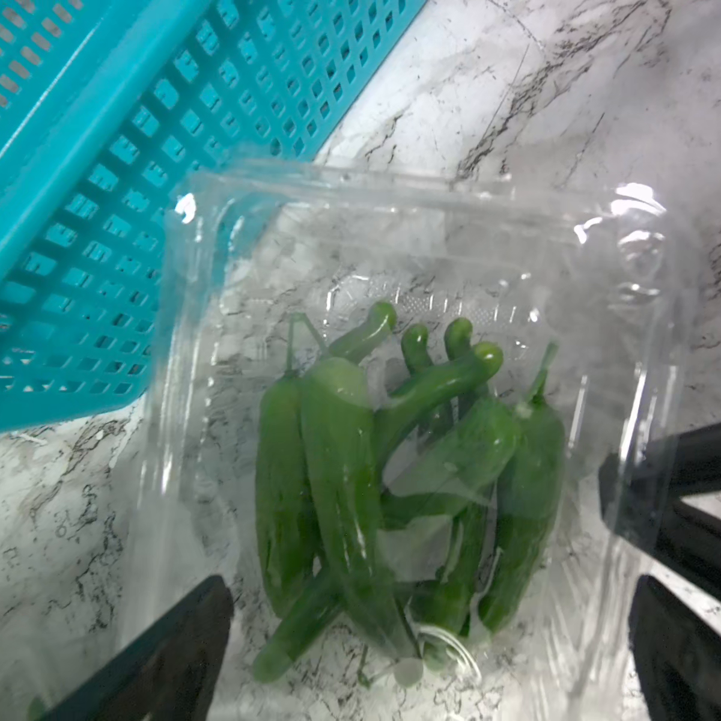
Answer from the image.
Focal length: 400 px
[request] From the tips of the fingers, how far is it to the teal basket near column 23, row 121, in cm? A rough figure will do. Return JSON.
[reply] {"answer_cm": 36}
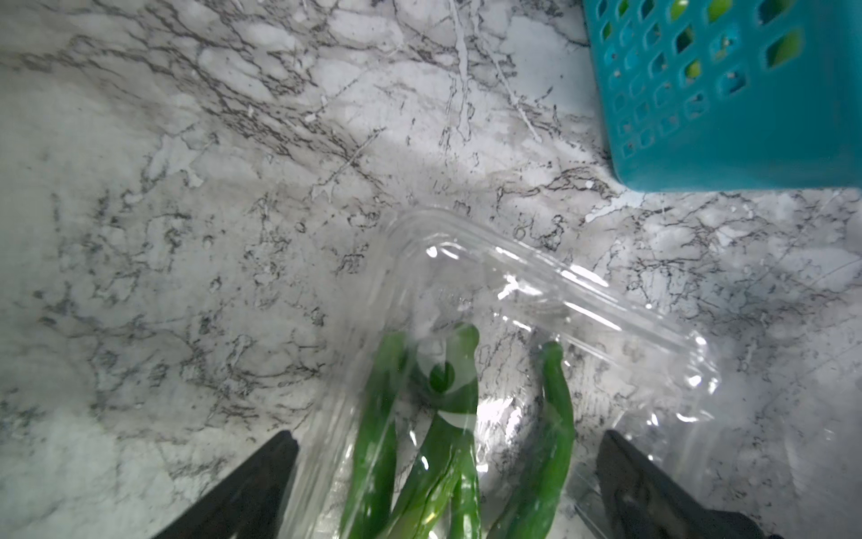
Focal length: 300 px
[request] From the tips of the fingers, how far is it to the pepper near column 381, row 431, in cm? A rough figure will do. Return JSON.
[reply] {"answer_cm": 4}
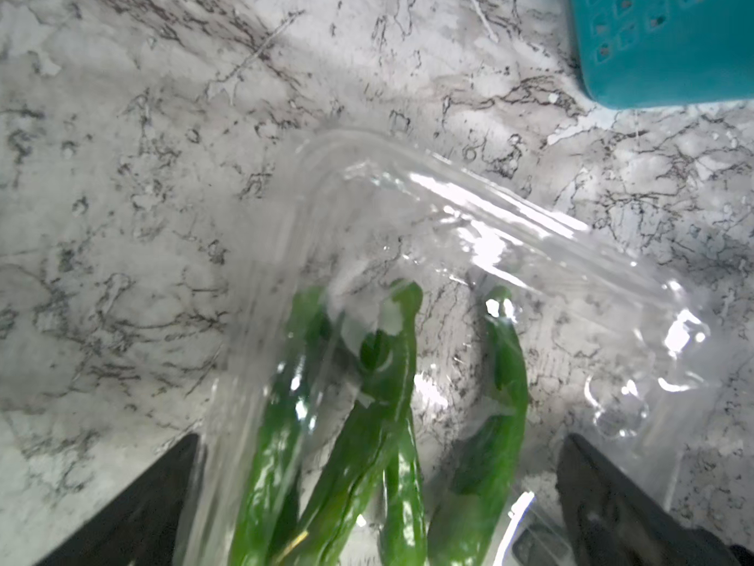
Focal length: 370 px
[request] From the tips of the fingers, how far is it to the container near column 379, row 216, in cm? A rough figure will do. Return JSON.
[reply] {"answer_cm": 8}
